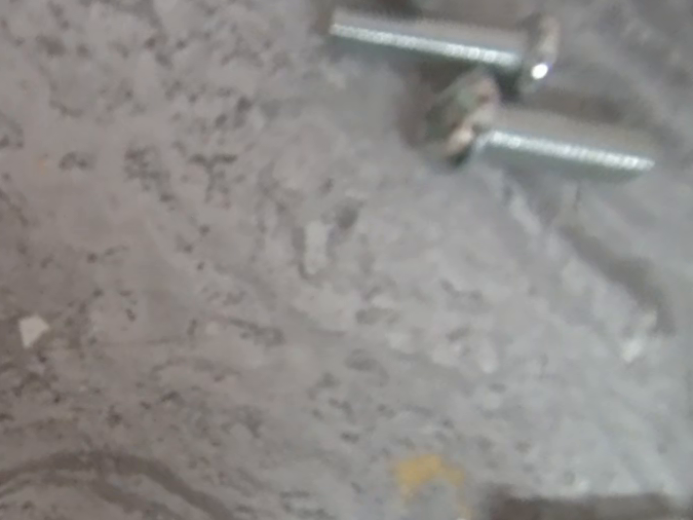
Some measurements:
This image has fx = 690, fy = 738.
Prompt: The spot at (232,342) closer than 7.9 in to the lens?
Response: yes

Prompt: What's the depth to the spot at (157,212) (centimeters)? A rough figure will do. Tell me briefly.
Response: The spot at (157,212) sits 8 cm from the camera.

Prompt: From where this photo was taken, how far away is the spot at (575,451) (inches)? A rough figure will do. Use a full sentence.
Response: The estimated depth of the spot at (575,451) from the camera is 4 in.

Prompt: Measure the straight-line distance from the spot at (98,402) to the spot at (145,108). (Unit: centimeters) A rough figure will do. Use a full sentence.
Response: The actual distance between the spot at (98,402) and the spot at (145,108) is close to 3 cm.

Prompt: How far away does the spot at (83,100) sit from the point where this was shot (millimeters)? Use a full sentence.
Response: The z-distance from the camera to the spot at (83,100) is 73 mm.

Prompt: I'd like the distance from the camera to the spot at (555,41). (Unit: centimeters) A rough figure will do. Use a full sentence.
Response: From the lens, the spot at (555,41) is about 8 cm away.

